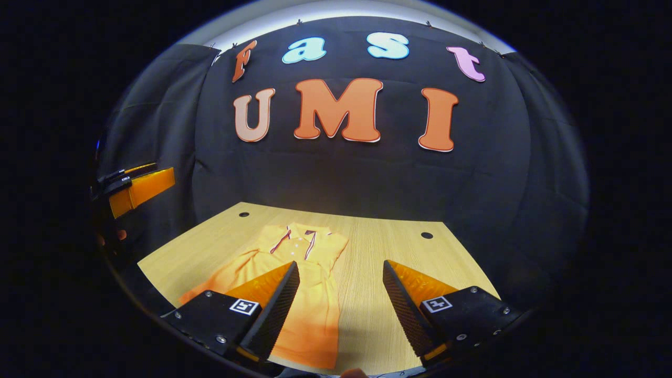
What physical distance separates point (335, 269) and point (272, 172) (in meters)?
0.57

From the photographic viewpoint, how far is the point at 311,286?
33.0cm

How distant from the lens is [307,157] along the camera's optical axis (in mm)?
695

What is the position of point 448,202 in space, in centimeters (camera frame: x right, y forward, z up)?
(50.7, 65.0, -4.6)

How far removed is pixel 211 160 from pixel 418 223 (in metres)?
1.07

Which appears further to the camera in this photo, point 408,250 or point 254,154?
point 254,154

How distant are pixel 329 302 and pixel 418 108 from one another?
2.447 ft

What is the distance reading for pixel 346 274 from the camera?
38.0 centimetres

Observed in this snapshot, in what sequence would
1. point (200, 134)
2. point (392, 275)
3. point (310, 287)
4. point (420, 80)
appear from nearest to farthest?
point (392, 275), point (310, 287), point (420, 80), point (200, 134)

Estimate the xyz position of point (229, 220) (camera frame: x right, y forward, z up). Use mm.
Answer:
(-472, 623, -133)

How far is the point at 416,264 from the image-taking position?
0.40 metres

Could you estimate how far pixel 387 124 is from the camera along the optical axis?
571mm

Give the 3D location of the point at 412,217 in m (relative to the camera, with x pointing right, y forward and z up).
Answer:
(0.353, 0.722, -0.124)

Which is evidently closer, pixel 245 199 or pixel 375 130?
pixel 375 130

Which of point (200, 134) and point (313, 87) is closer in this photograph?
point (313, 87)

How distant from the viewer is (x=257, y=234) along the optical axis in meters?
0.54

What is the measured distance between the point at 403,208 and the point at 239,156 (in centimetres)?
85.9

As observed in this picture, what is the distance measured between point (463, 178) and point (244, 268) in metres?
0.88

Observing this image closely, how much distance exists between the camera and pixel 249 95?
0.61 meters

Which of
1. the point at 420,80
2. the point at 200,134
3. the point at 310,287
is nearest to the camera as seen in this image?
the point at 310,287

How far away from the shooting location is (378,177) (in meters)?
0.68

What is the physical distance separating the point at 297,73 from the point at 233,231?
786 mm

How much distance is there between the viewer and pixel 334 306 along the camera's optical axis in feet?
0.90
